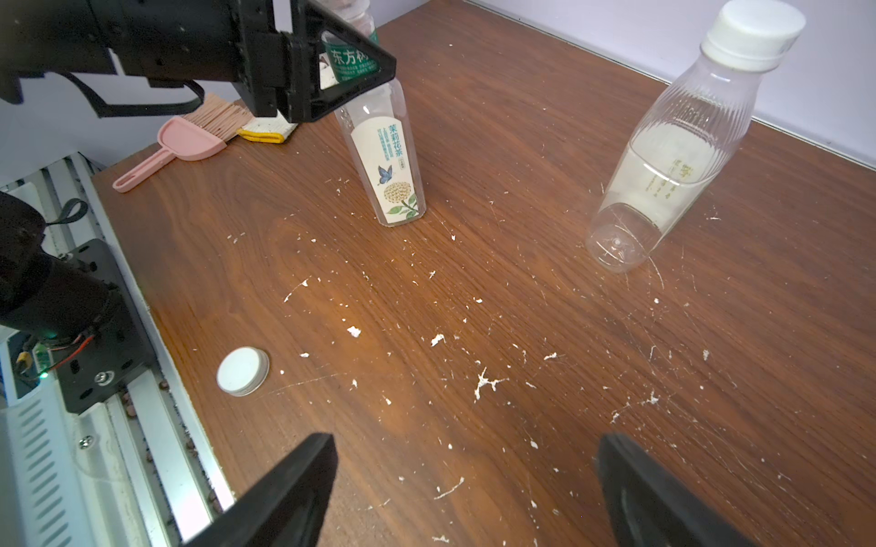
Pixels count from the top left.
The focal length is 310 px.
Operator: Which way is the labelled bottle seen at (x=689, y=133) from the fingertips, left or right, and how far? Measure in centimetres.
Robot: 15.2 centimetres to the right.
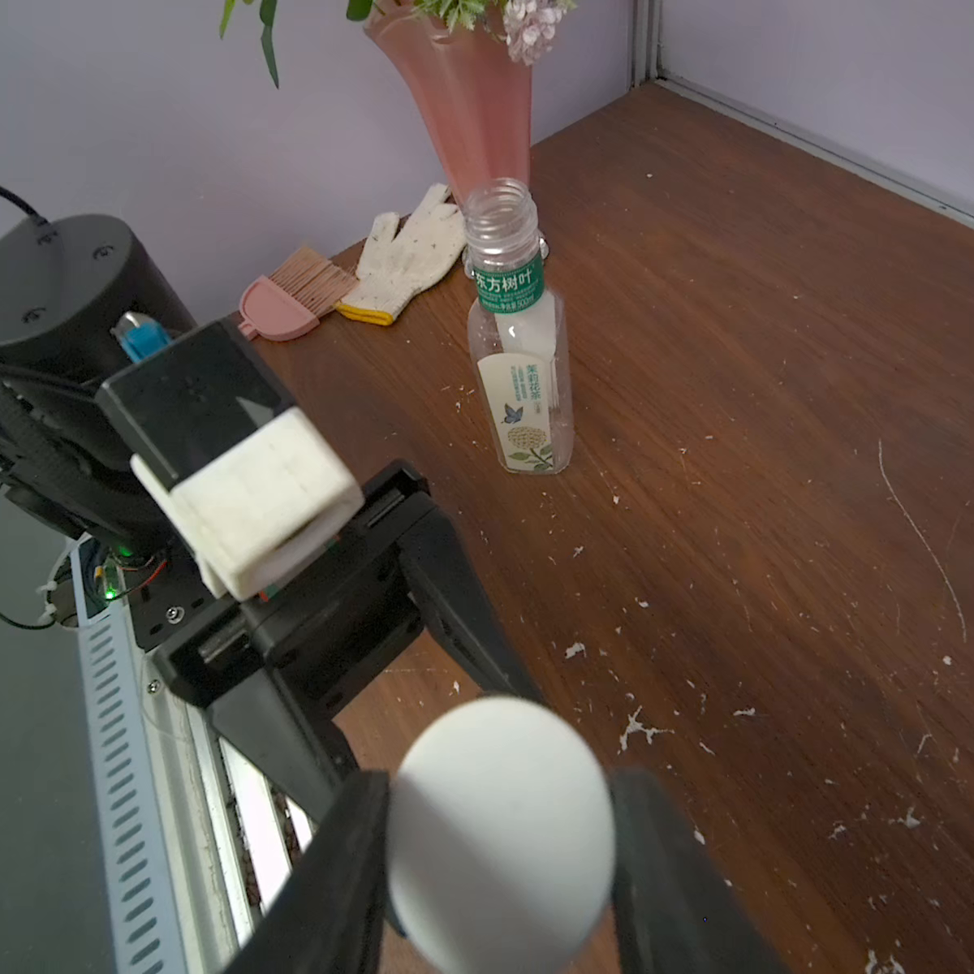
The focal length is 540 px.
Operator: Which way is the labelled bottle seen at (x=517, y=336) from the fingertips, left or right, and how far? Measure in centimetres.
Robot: 2.2 centimetres to the right.
